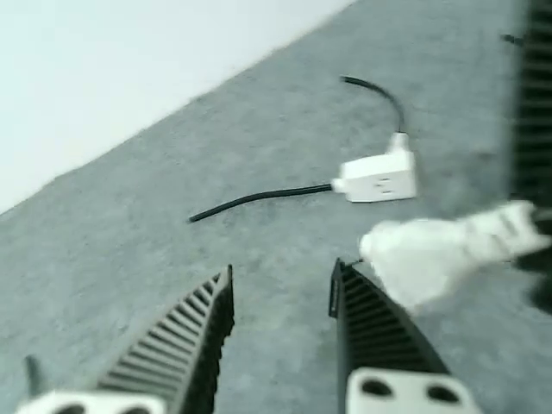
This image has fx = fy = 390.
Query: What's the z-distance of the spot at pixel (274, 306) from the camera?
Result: 10.5 inches
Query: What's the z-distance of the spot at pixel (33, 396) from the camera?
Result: 11.1 inches
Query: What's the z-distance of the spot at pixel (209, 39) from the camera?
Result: 17.8 inches
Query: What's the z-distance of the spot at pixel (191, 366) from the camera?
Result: 3.3 inches
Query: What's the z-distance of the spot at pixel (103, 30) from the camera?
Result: 15.8 inches
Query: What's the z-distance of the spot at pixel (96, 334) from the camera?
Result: 11.8 inches
